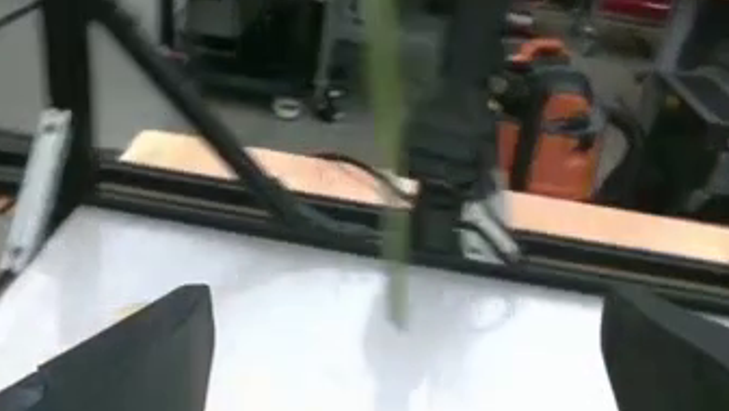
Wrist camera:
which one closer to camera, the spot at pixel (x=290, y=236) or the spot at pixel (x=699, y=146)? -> spot at pixel (x=290, y=236)
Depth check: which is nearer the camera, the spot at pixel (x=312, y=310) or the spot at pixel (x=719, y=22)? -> spot at pixel (x=312, y=310)
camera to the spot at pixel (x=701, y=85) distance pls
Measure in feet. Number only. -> 7.9
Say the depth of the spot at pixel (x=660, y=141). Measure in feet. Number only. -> 7.9
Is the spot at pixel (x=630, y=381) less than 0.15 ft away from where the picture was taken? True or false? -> False
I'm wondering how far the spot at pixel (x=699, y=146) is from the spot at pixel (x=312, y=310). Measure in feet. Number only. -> 6.3
